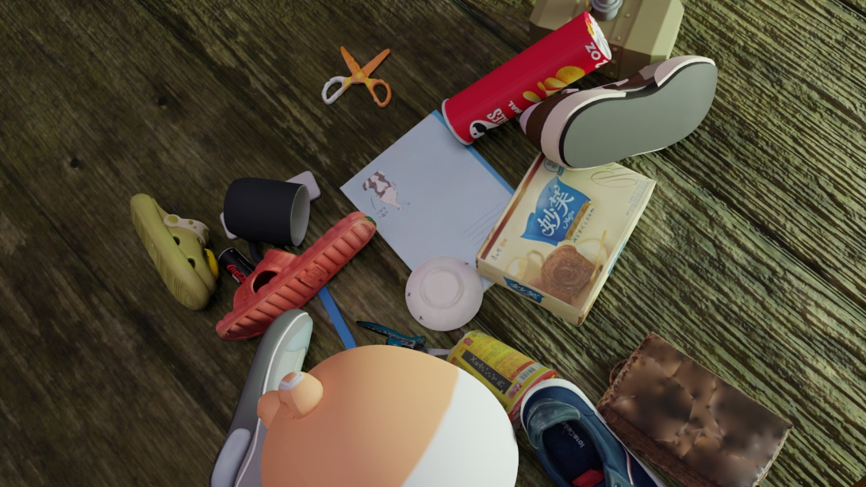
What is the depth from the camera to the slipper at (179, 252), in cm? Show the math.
Edge pixels: (138, 193), (202, 309)
True size across the line of sight: about 18.3 cm
Size in the image = sqrt((202 - 138)^2 + (309 - 193)^2) = 132 px
Focal length: about 730 px
Distance = focal length * true size / size in the image = 730 * 18.3 / 132 = 101.2 cm
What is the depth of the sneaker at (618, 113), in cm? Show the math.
Edge pixels: (522, 131), (717, 72)
True size across the line of sight: about 26.4 cm
Size in the image = sqrt((717 - 522)^2 + (131 - 72)^2) = 204 px
Distance = focal length * true size / size in the image = 730 * 26.4 / 204 = 94.5 cm
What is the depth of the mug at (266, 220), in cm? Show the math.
Edge pixels: (221, 219), (309, 219)
True size across the line of sight: about 11.9 cm
Size in the image = 309 - 221 = 88 px
Distance = focal length * true size / size in the image = 730 * 11.9 / 88 = 98.7 cm
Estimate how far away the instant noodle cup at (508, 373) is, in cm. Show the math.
Edge pixels: (446, 357), (556, 376)
True size across the line of sight: about 13.7 cm
Size in the image = sqrt((556 - 446)^2 + (376 - 357)^2) = 112 px
Distance = focal length * true size / size in the image = 730 * 13.7 / 112 = 89.3 cm
